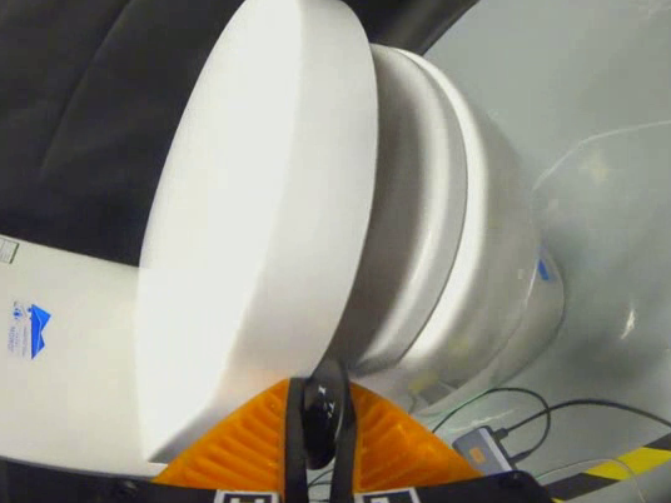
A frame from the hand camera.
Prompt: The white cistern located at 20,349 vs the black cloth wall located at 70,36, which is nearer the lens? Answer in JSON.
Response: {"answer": "white cistern"}

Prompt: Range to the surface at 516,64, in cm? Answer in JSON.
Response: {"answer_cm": 50.9}

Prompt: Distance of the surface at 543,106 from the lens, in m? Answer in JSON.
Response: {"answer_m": 0.457}

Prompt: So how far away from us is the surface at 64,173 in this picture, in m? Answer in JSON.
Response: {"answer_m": 0.725}

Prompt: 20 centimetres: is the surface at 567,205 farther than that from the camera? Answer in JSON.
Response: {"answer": true}

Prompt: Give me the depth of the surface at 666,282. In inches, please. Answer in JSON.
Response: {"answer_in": 11.1}

